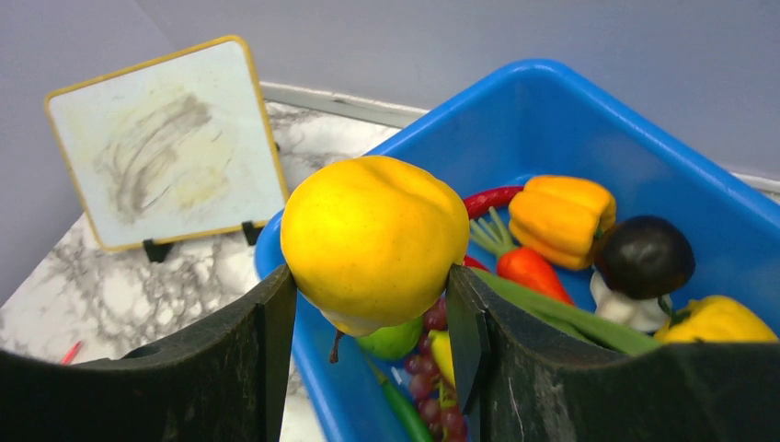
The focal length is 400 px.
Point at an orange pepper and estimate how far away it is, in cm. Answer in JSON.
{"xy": [561, 217], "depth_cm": 32.9}
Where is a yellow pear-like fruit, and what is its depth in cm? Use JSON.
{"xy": [374, 239], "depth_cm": 12.5}
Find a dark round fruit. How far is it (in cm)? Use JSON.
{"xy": [644, 255], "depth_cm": 28.3}
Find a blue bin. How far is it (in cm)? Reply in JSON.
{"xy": [543, 110], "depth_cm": 36.3}
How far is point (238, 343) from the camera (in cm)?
8.2
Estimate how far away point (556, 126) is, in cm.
36.0
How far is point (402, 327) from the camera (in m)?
0.333
